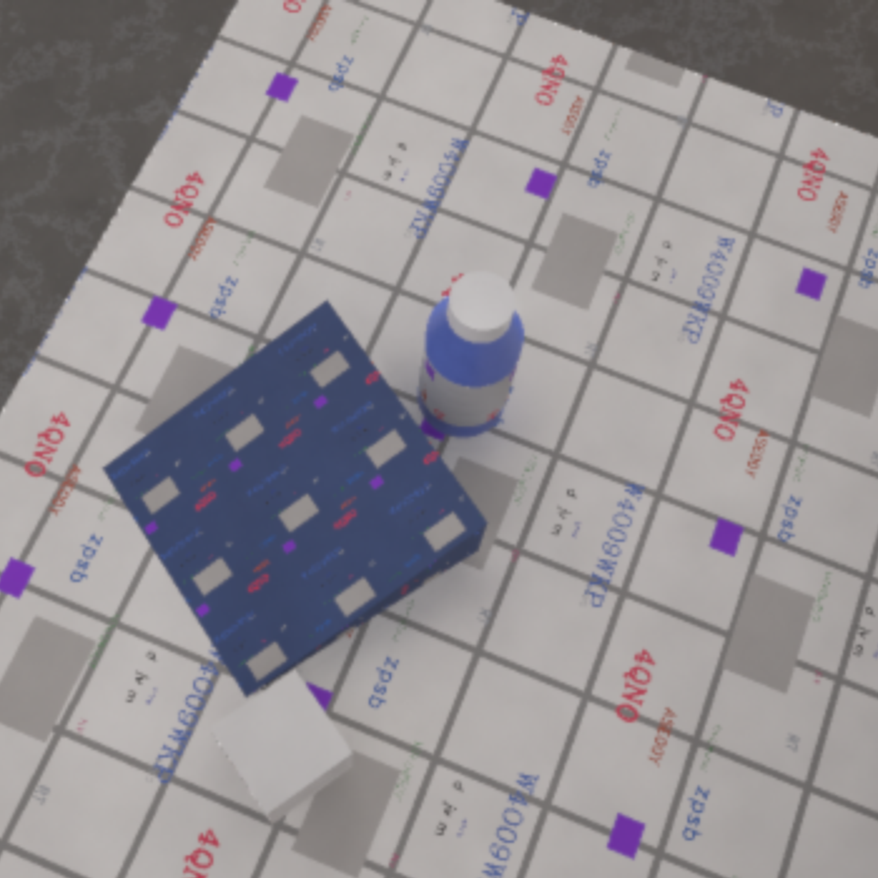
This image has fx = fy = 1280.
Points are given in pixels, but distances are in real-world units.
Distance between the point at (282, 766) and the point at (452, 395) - 194 millimeters
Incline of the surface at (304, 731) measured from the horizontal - 0°
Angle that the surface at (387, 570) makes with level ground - 18°
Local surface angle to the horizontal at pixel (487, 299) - 0°
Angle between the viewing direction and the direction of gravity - 23°
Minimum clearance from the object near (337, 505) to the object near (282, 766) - 10 millimeters
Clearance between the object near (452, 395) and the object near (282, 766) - 153 millimeters
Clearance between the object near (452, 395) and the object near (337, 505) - 18 millimeters
